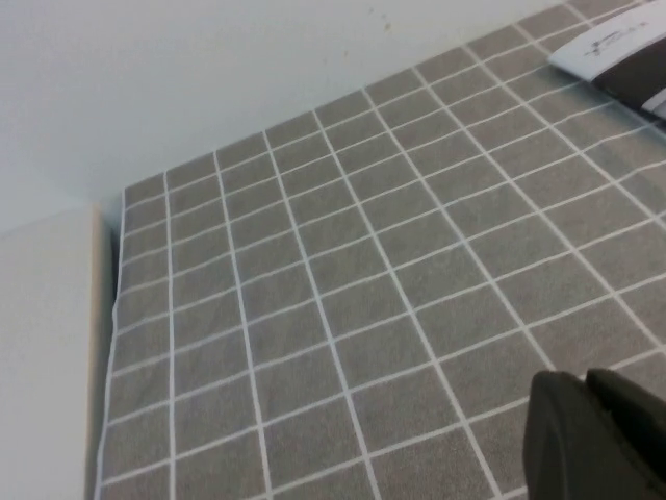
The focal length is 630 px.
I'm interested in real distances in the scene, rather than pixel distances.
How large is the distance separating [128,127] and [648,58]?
43.2cm

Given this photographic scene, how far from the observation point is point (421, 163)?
1.600 feet

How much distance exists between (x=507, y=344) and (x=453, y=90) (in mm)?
300

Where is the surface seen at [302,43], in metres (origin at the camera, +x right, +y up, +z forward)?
(-0.024, 0.195, 0.568)

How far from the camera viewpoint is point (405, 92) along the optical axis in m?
0.583

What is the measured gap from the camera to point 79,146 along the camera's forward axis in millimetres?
573

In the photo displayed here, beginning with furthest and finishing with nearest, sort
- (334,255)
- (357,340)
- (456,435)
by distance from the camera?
(334,255), (357,340), (456,435)

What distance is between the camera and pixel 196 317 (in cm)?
42.5

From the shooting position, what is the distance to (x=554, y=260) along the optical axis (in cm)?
36.7

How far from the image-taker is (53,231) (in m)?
0.586

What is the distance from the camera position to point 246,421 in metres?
0.341

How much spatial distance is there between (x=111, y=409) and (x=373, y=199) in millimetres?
231

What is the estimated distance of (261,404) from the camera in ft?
1.139

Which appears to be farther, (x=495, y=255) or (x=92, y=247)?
(x=92, y=247)

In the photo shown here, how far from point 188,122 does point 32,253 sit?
182 millimetres

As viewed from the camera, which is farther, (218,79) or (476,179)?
(218,79)

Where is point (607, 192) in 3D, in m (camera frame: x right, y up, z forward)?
(0.175, 0.042, 0.399)

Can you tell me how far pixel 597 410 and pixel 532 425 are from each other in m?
0.020

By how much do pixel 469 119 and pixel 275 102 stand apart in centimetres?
18.8

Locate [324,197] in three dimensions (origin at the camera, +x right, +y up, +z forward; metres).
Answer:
(-0.004, 0.049, 0.493)

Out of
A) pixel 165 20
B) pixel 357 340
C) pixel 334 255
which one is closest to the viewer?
pixel 357 340

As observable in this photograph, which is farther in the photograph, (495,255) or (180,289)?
(180,289)

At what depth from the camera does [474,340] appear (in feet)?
1.111
